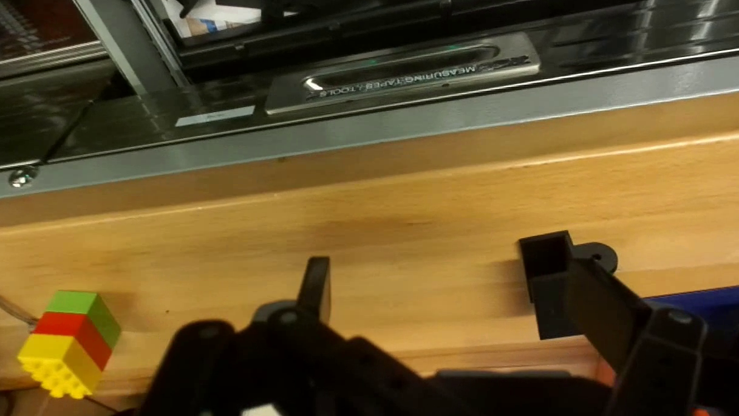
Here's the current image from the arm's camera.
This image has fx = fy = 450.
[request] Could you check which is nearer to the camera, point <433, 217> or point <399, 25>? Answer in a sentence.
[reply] For point <433, 217> versus point <399, 25>, closer to the camera is point <433, 217>.
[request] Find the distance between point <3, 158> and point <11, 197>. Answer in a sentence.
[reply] Measured point to point, point <3, 158> and point <11, 197> are 7.0 centimetres apart.
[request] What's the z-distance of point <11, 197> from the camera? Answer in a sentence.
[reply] The estimated depth of point <11, 197> from the camera is 33.6 centimetres.
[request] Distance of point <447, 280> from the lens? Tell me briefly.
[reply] Point <447, 280> lies at roughly 33.6 centimetres from the camera.
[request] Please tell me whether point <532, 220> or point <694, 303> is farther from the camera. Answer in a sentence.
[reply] Measured from the camera, the farther of point <532, 220> and point <694, 303> is point <694, 303>.
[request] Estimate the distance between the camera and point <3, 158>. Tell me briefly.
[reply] The picture puts point <3, 158> at a depth of 37.9 centimetres.
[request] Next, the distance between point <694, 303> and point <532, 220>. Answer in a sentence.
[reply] The vector from point <694, 303> to point <532, 220> has a length of 16.7 centimetres.
